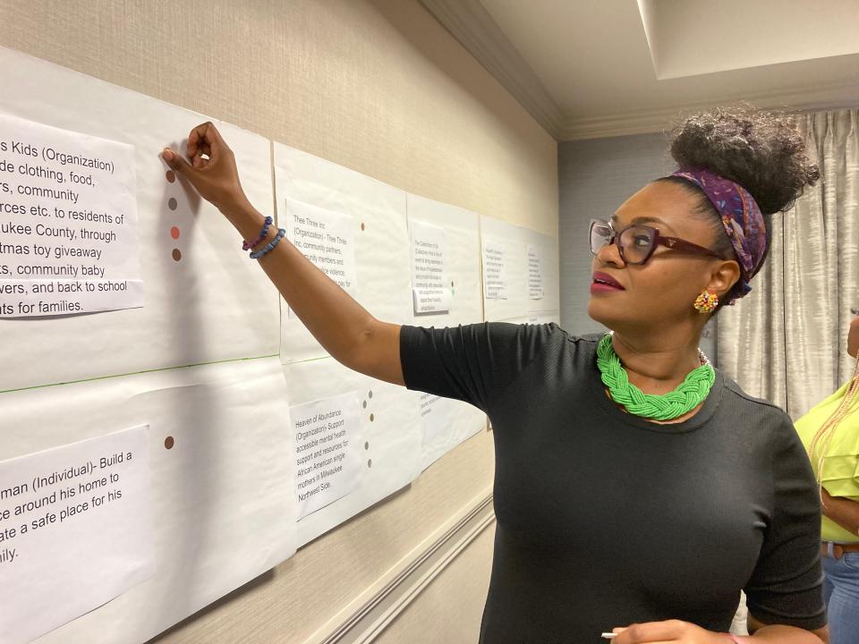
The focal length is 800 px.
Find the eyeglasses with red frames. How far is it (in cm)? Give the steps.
Position in the image: (639, 241)
Opposite edges: (591, 235), (723, 258)
Size in the image = √((723 - 591)² + (258 - 235)²) = 134 px
Real size ≈ 18.3 cm
Distance = focal length × real size / size in the image = 800 × 18.3 / 134 = 109.3 cm
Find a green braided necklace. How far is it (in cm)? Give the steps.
Position in the image: (651, 401)
Opposite edges: (599, 371), (705, 399)
Size in the image = √((705 - 599)² + (399 - 371)²) = 110 px
Real size ≈ 14.7 cm
Distance = focal length × real size / size in the image = 800 × 14.7 / 110 = 106.9 cm
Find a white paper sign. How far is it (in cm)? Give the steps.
Position in the image: (326, 451)
Opposite edges: (318, 509), (334, 396)
Size in the image = √((334 - 318)² + (509 - 396)²) = 114 px
Real size ≈ 18.0 cm
Distance = focal length × real size / size in the image = 800 × 18.0 / 114 = 126.3 cm
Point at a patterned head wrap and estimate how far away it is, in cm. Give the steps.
Position in the image: (735, 222)
Opposite edges: (710, 172), (757, 270)
Size in the image = √((757 - 710)² + (270 - 172)²) = 109 px
Real size ≈ 15.1 cm
Distance = focal length × real size / size in the image = 800 × 15.1 / 109 = 110.8 cm
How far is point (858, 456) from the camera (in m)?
1.583
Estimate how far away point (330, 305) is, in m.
1.074
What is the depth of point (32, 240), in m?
0.829
